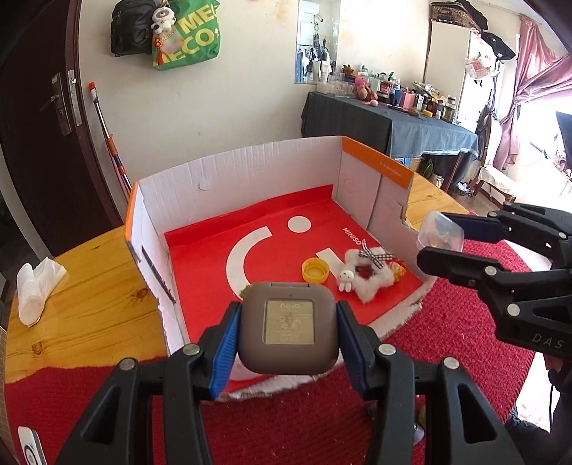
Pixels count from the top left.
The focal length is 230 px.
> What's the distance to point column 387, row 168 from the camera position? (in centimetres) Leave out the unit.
24.1
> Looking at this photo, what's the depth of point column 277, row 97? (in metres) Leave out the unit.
1.187
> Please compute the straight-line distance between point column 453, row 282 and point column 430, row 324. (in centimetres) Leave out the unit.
14.2
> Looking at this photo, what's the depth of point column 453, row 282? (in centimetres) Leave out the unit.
9.8
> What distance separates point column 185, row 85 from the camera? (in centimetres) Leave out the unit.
90.7
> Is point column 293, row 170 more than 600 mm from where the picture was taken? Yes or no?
no
